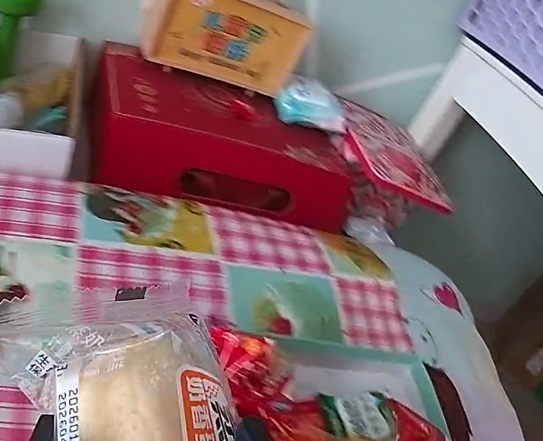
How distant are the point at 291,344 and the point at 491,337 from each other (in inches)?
60.71

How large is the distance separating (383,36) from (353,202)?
314 mm

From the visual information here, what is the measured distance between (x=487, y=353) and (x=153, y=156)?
0.480 meters

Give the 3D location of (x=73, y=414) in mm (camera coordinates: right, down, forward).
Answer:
(-43, 42, 86)

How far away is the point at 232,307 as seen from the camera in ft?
1.201

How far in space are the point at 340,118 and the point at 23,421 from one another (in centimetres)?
55.9

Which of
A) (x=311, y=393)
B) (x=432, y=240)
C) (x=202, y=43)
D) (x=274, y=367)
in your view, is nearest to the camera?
(x=274, y=367)

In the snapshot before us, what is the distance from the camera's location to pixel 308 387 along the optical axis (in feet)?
1.127

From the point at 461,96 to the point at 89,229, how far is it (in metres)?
0.656

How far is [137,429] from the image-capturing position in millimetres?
86

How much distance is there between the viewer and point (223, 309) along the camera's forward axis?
36.0cm

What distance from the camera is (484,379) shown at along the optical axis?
486 mm

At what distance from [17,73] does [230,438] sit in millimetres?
649

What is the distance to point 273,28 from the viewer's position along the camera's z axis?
58.8cm

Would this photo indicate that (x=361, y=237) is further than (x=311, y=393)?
Yes

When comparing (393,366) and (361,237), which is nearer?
(393,366)

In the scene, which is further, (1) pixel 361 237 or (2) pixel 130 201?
(1) pixel 361 237

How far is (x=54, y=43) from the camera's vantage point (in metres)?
0.578

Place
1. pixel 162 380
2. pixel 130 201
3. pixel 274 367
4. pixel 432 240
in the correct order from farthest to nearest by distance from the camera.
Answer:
pixel 432 240
pixel 130 201
pixel 274 367
pixel 162 380

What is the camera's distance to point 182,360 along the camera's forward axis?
10.4 centimetres

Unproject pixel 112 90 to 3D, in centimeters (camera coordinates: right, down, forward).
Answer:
(-17.3, -15.6, 48.6)

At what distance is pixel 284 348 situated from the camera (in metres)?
0.343

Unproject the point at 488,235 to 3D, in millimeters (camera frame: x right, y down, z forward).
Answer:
(653, 12, 1237)
